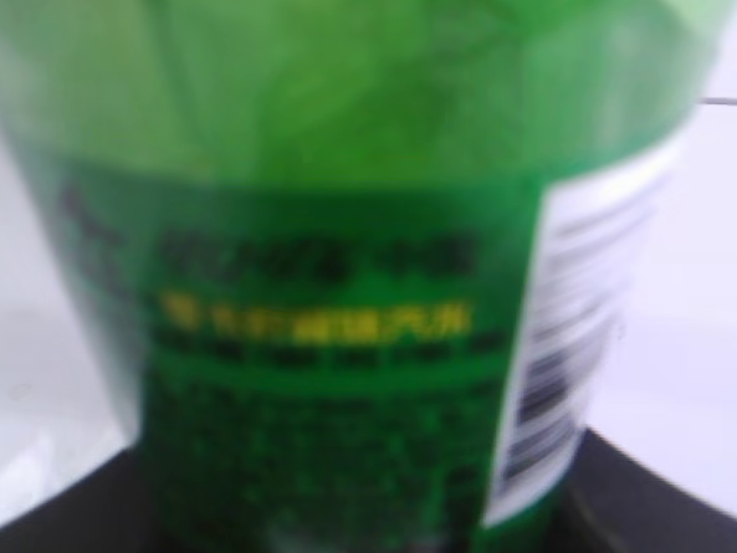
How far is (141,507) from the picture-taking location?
0.069m

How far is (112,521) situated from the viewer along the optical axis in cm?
6.6

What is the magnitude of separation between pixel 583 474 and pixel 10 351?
0.526ft

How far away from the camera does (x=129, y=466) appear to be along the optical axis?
7.8 cm

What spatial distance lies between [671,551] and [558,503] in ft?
0.043

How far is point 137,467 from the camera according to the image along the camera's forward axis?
0.078 metres

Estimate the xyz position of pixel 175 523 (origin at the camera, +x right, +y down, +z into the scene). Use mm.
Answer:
(-20, 26, 66)

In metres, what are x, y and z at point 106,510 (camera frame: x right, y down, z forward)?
(-0.029, 0.026, 0.069)

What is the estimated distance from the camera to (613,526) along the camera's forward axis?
0.064 m

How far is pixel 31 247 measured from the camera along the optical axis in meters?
0.178

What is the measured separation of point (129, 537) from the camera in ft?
0.207

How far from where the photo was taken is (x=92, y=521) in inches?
2.62

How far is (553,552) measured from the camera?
66 mm

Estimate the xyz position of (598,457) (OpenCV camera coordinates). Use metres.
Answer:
(0.029, 0.023, 0.079)
